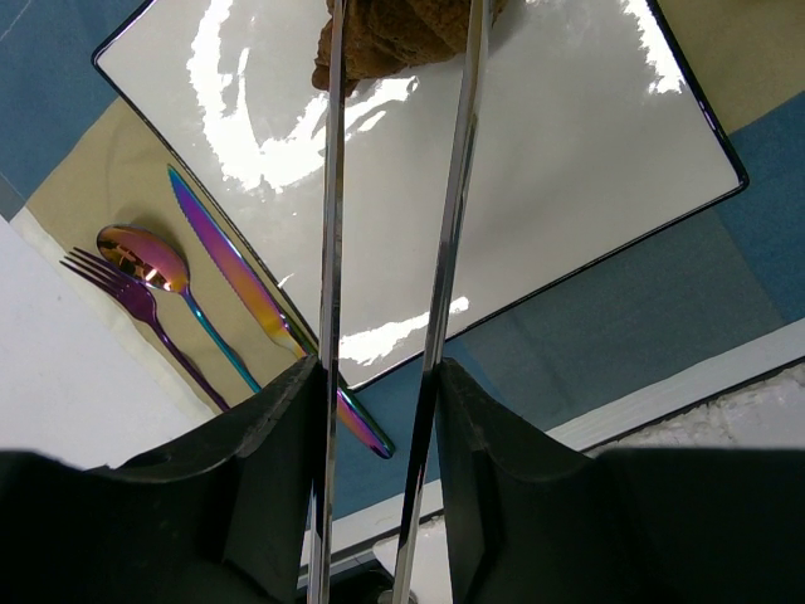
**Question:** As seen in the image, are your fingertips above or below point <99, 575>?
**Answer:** above

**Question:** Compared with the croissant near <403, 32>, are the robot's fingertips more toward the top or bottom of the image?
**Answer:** bottom

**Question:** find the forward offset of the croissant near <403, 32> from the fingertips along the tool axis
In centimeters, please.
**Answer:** 10.5 centimeters

